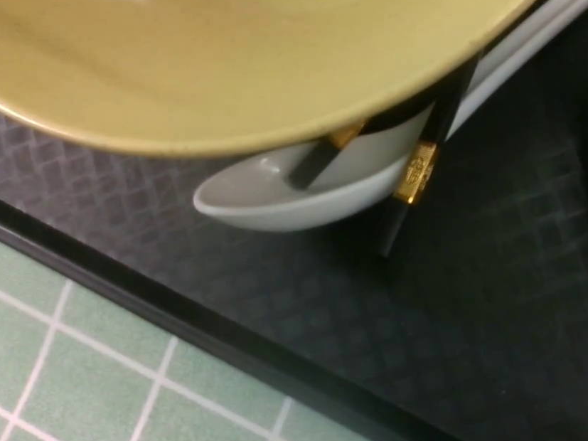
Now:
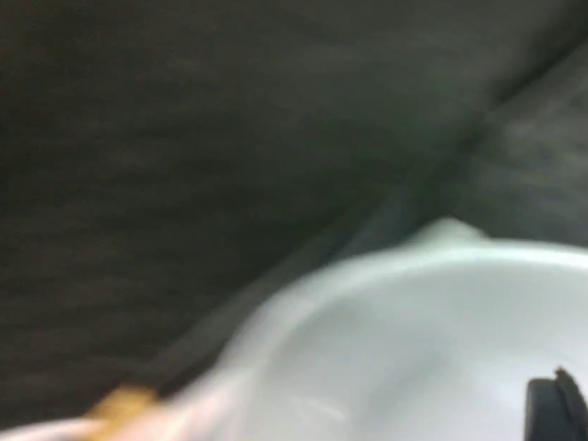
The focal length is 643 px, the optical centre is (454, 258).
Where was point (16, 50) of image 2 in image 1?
out of view
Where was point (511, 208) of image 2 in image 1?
out of view
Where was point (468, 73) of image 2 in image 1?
out of view
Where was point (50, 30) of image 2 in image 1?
out of view
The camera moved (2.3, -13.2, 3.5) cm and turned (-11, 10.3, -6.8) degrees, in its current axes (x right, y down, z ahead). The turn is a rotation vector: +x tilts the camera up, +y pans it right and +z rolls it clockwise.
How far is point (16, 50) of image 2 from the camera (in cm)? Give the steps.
Match in image 1: out of view, so can't triangulate
Depth ~ 16.9 cm
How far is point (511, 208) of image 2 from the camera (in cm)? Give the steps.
Match in image 1: out of view, so can't triangulate
Depth ~ 17.3 cm
